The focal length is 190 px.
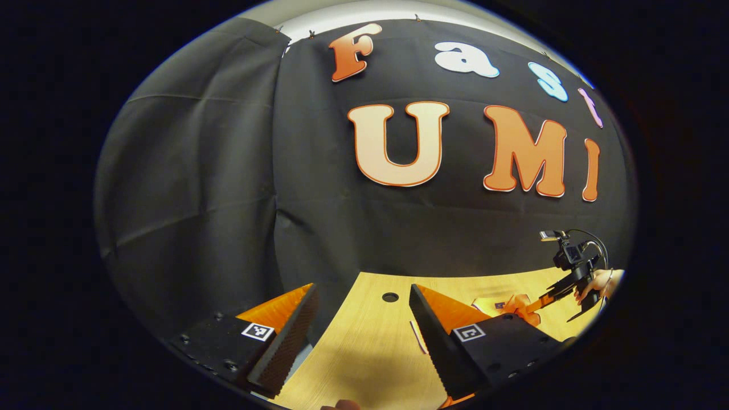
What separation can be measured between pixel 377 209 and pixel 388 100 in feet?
1.504

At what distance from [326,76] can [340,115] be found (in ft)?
0.816

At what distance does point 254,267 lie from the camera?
1.761 feet

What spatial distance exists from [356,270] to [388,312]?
0.299 meters

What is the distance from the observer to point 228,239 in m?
0.456

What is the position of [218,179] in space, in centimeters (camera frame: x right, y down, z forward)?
(-45.1, -10.4, 42.2)

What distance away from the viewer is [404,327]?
0.419 m

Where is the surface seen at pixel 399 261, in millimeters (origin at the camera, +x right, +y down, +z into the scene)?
(143, 240, 706)

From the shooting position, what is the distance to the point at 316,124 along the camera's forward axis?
0.603 metres

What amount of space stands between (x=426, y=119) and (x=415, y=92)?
0.124m

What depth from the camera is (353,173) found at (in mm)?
670

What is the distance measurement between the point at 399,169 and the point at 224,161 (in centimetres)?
58.1

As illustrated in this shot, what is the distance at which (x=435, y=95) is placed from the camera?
455 millimetres

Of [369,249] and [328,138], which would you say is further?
[369,249]

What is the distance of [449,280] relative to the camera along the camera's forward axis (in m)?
0.638

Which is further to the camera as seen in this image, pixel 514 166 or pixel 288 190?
pixel 288 190

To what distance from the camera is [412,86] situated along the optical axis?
1.548ft

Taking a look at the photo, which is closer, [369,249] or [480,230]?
[480,230]

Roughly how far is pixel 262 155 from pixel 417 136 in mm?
540

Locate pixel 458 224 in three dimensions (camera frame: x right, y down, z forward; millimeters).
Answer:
(333, 60, 582)

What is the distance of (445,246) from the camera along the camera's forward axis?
2.044 feet
